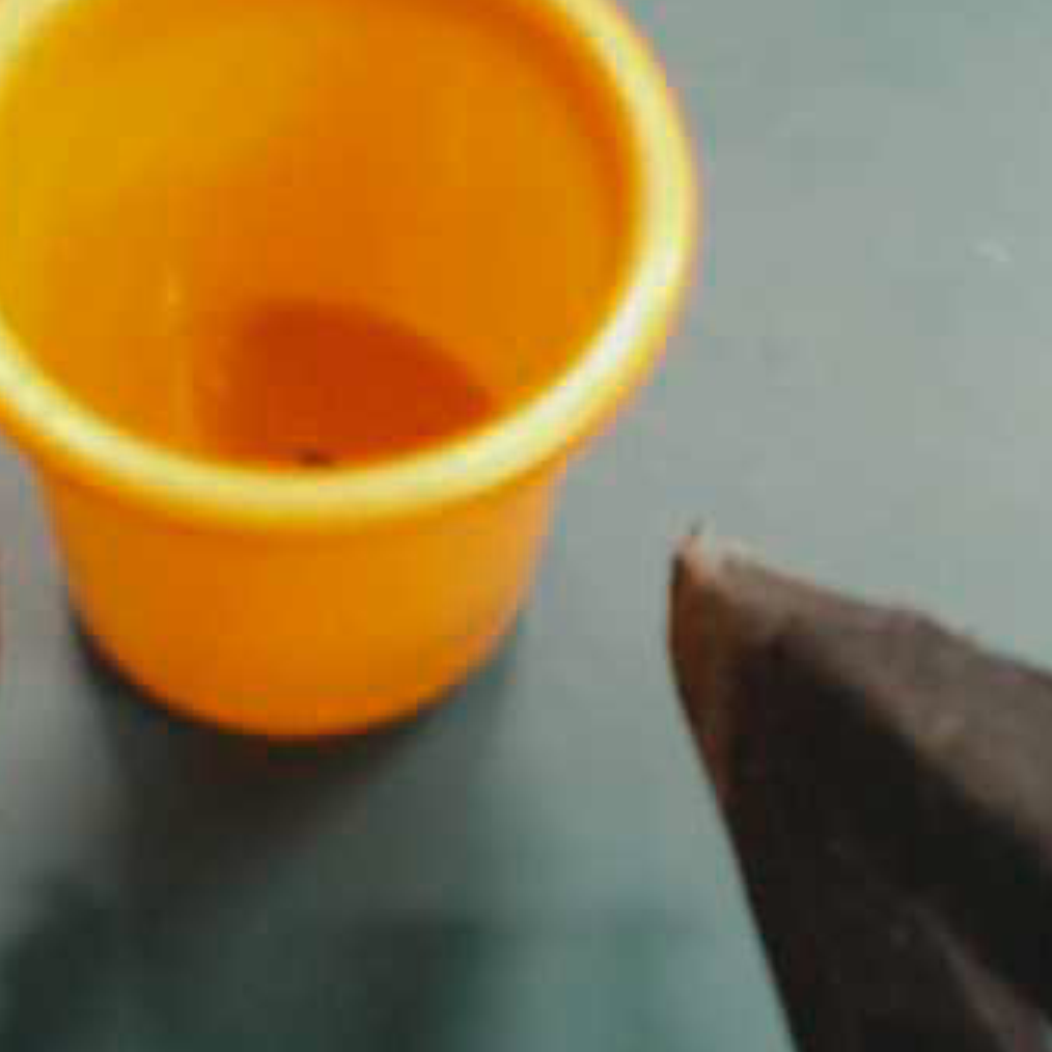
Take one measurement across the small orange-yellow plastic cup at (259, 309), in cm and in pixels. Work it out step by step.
True span ≈ 5.2 cm
Edges: (14, 442), (666, 90)
Span in the image = √((666 - 14)² + (442 - 90)²) = 741 px
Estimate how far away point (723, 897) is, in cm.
17.5
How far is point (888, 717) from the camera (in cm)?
10.9
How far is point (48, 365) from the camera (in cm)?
16.2
